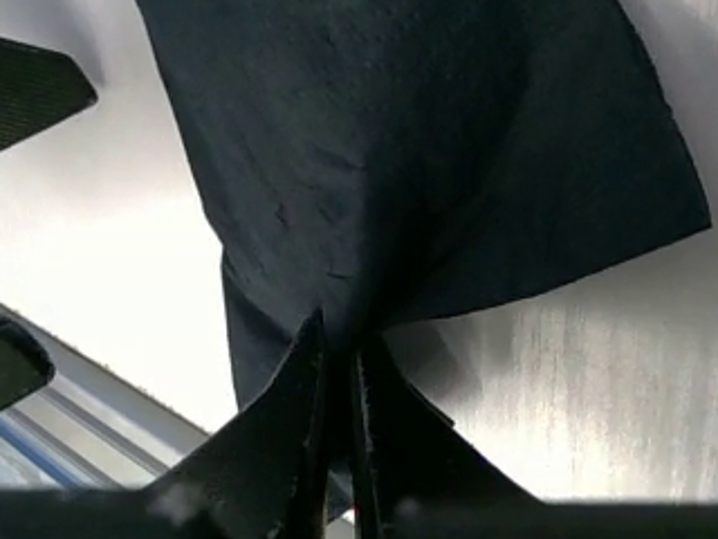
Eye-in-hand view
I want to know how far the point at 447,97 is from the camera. Depth: 10.8 cm.
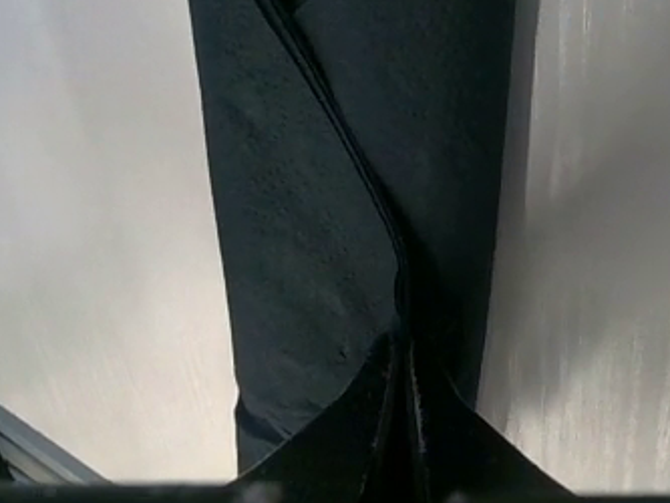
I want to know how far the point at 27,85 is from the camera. Depth: 23.6 cm.
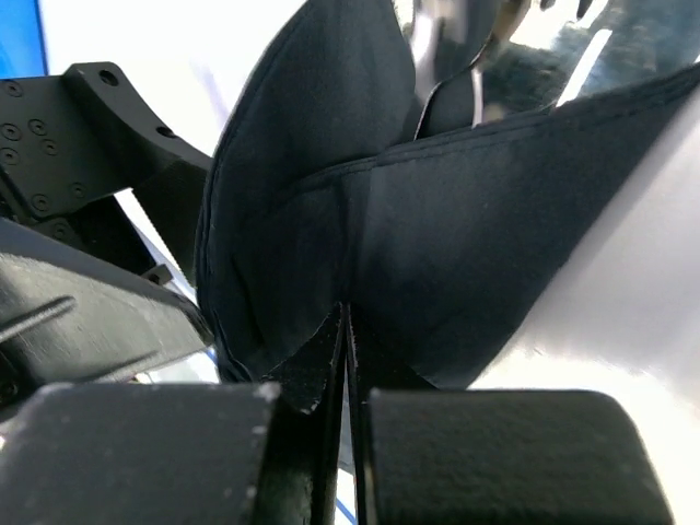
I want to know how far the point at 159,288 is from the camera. Depth: 10.9 cm.
